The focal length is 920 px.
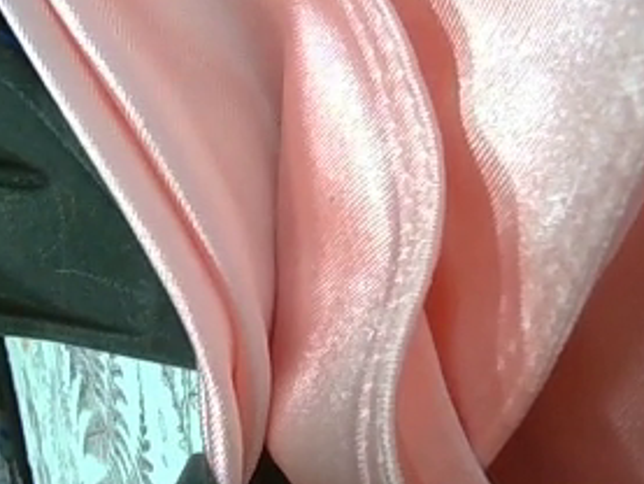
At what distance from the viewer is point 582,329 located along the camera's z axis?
0.095 meters

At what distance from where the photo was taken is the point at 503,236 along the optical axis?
0.321 ft

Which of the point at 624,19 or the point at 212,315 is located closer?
the point at 624,19

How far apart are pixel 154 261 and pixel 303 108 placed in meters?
0.027

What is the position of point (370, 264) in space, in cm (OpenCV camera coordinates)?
(0.5, 0.3, 10.6)

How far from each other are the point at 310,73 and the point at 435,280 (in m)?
0.031

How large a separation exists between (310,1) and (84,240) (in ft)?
0.140

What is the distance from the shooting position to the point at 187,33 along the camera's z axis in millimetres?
122

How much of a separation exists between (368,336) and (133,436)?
0.169 metres

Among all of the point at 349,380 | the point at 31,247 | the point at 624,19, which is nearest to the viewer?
the point at 624,19

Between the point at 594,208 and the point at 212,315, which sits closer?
the point at 594,208

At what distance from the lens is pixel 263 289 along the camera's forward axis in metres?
0.120

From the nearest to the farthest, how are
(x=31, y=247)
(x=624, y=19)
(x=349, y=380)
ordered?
(x=624, y=19) → (x=349, y=380) → (x=31, y=247)

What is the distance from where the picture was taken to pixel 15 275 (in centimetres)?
12.8

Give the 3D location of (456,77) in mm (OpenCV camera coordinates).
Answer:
(14, -17, 102)

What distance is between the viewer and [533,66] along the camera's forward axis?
9.4cm

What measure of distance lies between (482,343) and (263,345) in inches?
1.21

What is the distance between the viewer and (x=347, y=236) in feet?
0.358

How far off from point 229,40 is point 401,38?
0.028m

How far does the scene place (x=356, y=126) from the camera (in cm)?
10.9

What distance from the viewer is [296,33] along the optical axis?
0.388ft

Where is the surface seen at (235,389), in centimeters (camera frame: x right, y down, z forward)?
(-1.1, 1.9, 11.6)
